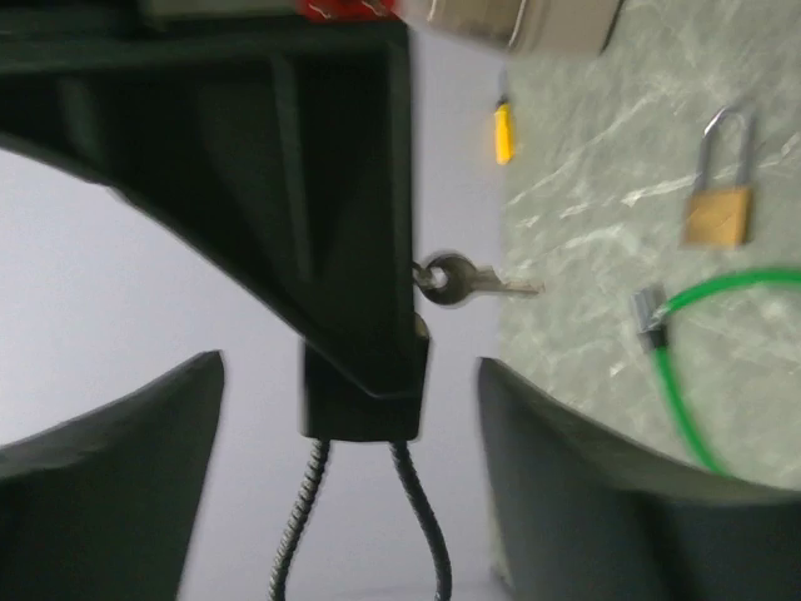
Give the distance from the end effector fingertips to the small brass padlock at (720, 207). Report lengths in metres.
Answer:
0.414m.
